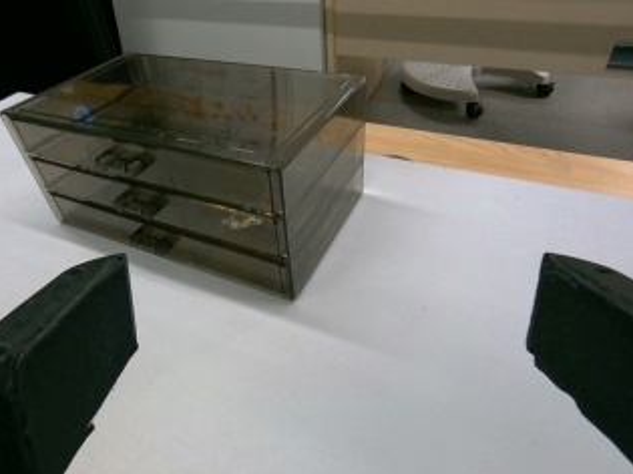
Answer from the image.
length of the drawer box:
10.4 inches
